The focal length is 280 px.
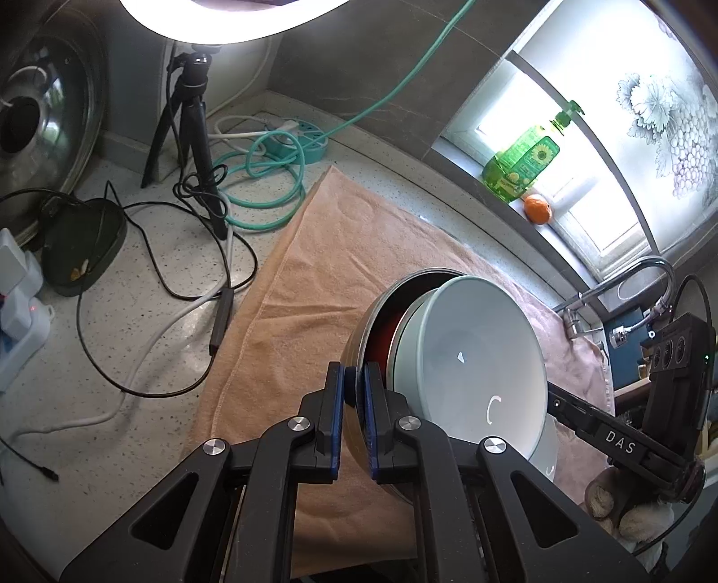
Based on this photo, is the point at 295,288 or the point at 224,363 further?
the point at 295,288

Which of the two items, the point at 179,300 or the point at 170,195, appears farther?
the point at 170,195

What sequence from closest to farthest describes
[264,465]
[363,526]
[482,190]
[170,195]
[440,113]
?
1. [264,465]
2. [363,526]
3. [170,195]
4. [440,113]
5. [482,190]

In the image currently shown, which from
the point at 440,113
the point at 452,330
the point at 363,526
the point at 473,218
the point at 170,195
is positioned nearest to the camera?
the point at 452,330

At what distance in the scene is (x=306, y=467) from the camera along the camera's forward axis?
0.065 m

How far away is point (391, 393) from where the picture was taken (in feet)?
0.325

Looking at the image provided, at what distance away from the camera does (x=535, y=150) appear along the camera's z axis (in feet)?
1.257

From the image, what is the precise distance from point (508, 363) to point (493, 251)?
469 mm

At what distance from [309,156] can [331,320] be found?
0.957 ft

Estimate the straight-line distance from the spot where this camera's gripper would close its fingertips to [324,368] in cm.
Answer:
11.9

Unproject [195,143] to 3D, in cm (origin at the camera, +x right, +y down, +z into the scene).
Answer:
(-15.2, -14.9, 20.4)

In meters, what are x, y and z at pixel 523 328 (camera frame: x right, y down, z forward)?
(0.109, 0.019, 0.152)

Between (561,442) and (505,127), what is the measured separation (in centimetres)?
67.1

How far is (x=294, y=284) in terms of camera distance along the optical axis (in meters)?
0.264

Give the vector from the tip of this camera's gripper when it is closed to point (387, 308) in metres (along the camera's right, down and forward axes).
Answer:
(0.017, -0.030, 0.007)

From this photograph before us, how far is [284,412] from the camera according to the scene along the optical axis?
209mm

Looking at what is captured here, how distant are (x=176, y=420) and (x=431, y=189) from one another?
0.571m

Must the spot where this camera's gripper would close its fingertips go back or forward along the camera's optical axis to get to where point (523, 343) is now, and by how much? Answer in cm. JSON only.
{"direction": "forward", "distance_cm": 2.1}

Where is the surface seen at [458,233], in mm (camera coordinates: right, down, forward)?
(207, -127, 507)

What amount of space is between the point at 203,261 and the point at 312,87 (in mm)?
401

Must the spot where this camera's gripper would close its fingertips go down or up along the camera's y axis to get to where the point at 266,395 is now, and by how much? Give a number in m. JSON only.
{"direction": "down", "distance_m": 0.046}

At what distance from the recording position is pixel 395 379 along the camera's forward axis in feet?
0.368

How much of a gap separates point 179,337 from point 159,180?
0.230 m

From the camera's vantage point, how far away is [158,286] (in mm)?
237

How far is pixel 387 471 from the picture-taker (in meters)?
0.066

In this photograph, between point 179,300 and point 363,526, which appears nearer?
point 363,526

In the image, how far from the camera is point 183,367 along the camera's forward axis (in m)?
0.216
